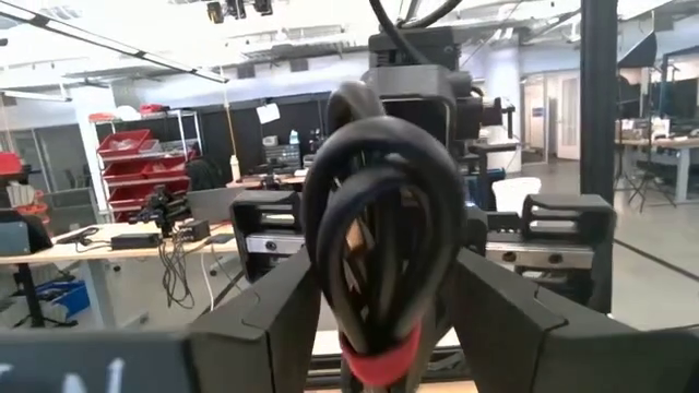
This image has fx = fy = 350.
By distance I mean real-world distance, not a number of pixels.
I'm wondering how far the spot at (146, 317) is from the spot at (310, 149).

~2.70 meters.

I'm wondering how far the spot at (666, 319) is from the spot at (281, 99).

~4.36 meters.

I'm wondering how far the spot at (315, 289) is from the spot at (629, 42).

~5.84 meters.

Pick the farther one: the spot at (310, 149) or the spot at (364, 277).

The spot at (310, 149).

